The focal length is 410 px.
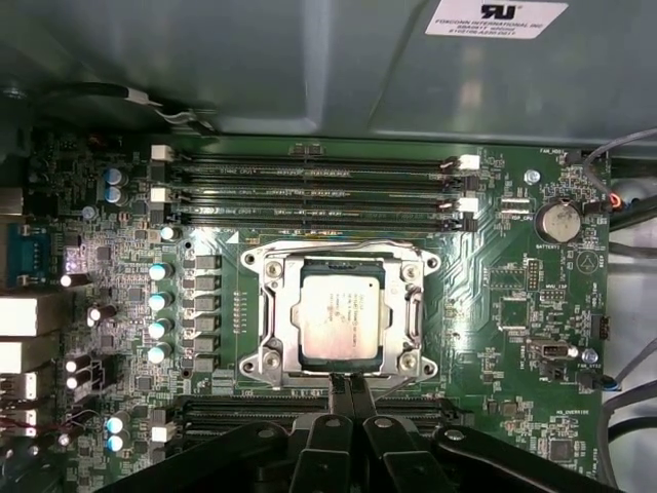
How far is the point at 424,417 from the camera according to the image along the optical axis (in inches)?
8.39

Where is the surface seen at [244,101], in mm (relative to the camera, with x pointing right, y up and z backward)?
(-36, 67, -178)

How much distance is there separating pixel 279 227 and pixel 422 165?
8.1cm

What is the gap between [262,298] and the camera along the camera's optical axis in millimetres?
210

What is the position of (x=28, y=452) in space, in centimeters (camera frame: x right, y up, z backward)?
(-14.8, -9.8, -20.0)

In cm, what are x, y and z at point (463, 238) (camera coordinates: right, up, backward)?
(7.3, 0.8, -21.7)

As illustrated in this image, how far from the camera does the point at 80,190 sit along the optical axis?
21.0cm

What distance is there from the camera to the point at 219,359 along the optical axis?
0.214 metres

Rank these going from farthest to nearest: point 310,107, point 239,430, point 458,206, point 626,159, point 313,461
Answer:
point 626,159, point 458,206, point 310,107, point 239,430, point 313,461

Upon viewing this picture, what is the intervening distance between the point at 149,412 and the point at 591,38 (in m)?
0.243

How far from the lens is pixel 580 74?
134 millimetres

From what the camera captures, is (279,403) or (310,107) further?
(279,403)

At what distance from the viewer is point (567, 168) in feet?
0.714

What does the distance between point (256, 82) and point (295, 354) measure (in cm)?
12.9

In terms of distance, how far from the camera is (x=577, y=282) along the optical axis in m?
0.220

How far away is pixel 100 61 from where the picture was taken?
0.465ft

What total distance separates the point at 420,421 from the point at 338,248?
10.1cm

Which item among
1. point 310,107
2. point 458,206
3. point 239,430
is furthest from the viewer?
point 458,206

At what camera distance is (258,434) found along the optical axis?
108mm

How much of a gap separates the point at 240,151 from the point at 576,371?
0.710ft

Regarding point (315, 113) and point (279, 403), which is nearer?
point (315, 113)

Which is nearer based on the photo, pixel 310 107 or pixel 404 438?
pixel 404 438

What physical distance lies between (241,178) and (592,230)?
0.625ft
